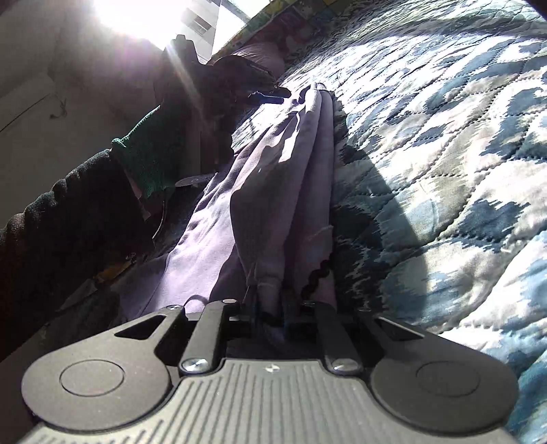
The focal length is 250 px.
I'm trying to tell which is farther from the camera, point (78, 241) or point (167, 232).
point (167, 232)

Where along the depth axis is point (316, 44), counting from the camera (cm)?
121.0 cm

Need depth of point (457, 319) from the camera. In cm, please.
7.9 cm

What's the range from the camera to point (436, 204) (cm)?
11.6 cm

